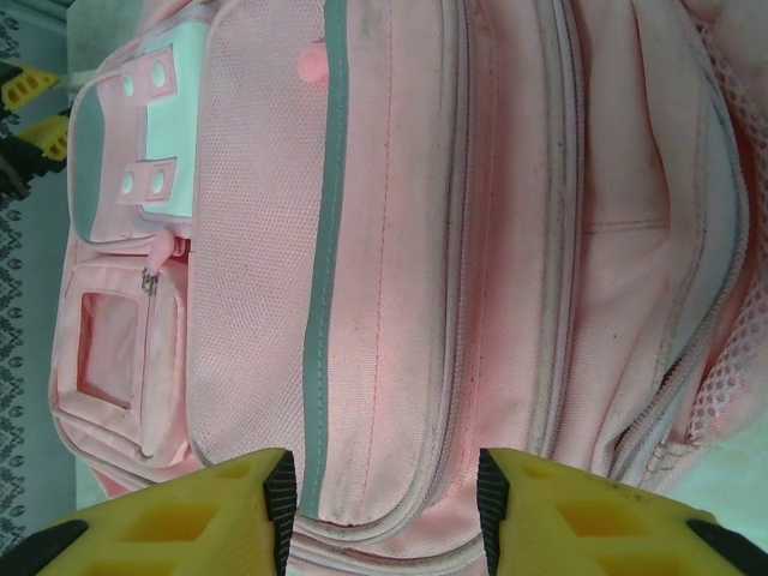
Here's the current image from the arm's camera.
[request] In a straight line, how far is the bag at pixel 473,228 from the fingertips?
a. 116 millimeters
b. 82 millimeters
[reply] b
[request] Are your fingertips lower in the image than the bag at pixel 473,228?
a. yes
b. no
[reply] a
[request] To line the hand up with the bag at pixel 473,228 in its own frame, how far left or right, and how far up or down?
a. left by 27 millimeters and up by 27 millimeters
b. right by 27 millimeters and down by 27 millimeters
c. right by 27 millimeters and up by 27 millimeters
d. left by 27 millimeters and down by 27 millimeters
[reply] c
